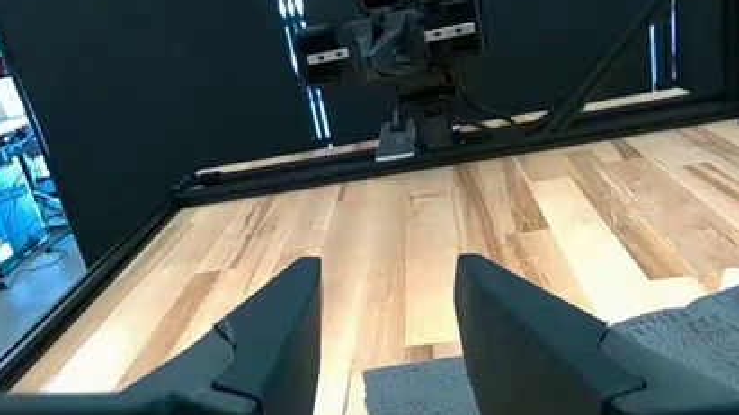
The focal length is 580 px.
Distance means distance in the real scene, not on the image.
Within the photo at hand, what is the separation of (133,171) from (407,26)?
4.323 ft

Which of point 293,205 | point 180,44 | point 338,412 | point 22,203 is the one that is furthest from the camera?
point 22,203

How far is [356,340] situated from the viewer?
0.434 metres

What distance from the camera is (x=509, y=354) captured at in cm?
8.3

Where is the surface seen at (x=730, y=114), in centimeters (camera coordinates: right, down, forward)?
(43.2, -11.2, 70.8)

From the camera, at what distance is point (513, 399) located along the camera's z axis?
83mm

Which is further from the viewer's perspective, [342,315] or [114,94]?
[114,94]

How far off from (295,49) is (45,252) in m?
3.667

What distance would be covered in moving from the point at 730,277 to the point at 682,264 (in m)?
0.034

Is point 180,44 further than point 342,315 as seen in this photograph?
Yes

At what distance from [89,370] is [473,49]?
17.55 inches

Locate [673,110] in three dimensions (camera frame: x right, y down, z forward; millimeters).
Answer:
(381, -123, 742)

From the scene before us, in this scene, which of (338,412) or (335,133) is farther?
(335,133)

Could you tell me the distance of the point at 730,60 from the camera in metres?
0.686

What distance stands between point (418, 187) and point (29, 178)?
3.505 meters

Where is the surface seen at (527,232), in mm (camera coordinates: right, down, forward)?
(144, 23, 540)

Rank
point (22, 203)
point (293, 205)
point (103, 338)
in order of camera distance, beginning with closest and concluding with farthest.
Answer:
point (103, 338) < point (293, 205) < point (22, 203)

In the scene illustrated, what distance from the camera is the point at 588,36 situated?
1.344m

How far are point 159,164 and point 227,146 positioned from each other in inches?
8.56

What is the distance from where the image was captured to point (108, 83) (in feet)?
5.100

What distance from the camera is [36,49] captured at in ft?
5.033

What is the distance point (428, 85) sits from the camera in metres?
0.715

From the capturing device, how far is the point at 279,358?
6.6 centimetres
